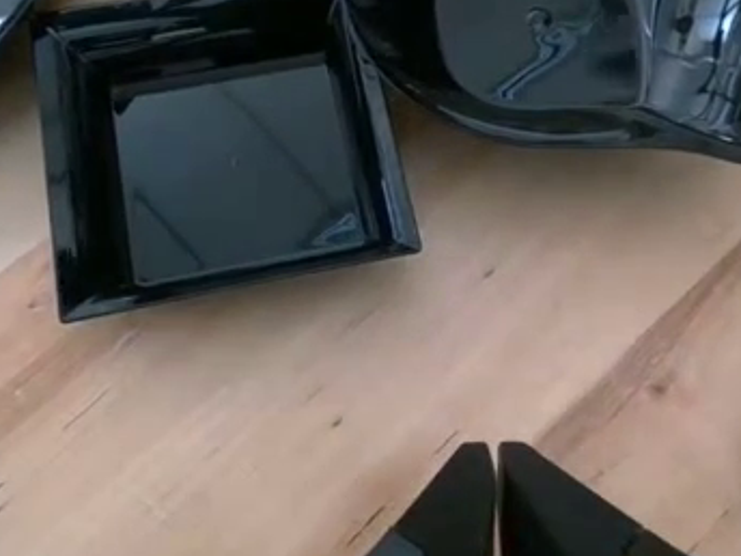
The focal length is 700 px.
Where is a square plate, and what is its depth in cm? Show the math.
Pixel: (225, 177)
Endpoints: (49, 170), (384, 102)
Size in the image = sqrt((384 - 49)^2 + (170 - 102)^2) = 342 px
True size ≈ 6.3 cm
Distance = focal length * true size / size in the image = 700 * 6.3 / 342 = 12.9 cm
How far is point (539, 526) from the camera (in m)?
0.080
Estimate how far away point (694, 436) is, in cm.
13.3
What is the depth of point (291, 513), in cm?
12.6
